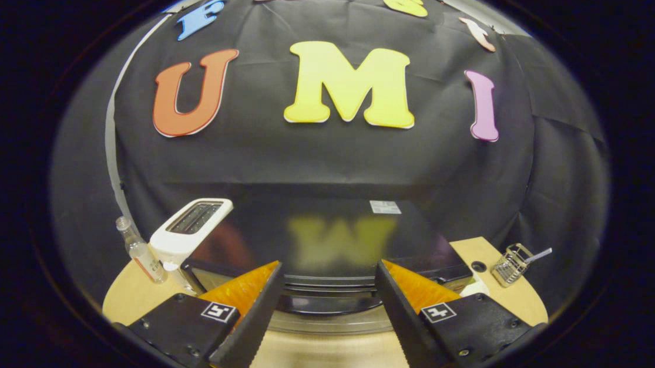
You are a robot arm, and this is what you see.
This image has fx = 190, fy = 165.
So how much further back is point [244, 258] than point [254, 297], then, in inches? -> 3.5 inches
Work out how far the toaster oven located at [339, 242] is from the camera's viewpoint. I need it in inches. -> 8.3 inches
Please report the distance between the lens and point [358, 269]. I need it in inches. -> 6.5 inches
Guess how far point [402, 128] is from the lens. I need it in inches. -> 18.5 inches
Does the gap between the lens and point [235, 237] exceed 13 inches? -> No
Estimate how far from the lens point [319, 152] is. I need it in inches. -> 18.6 inches
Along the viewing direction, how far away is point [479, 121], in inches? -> 17.4 inches
